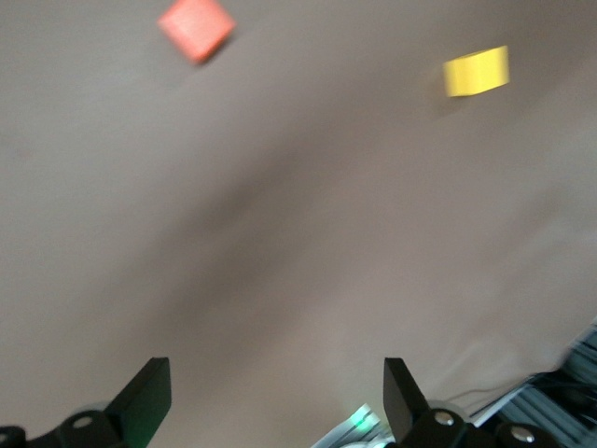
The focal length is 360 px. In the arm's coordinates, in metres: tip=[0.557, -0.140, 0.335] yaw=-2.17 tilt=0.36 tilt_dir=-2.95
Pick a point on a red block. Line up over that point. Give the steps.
Red block: pixel (198, 25)
Spot straight below the gripper: (225, 194)
Offset right in the picture ≈ -0.015 m
Offset up in the picture ≈ 0.190 m
Picture right, in the arm's axes = (cos(yaw), sin(yaw)) = (cos(-2.17), sin(-2.17)) = (-0.564, -0.826)
Picture up, in the arm's axes = (-sin(yaw), cos(yaw)) = (0.826, -0.564)
Move = offset right × picture right + offset up × picture up = -0.015 × (-0.564, -0.826) + 0.190 × (0.826, -0.564) = (0.165, -0.095) m
Target = tip + move = (0.557, -0.140) + (0.165, -0.095) = (0.722, -0.235) m
Distance to move = √(0.165² + (-0.095)²) = 0.190 m
Lined up before moving (within 0.02 m)? 0.190 ≥ 0.02, so no
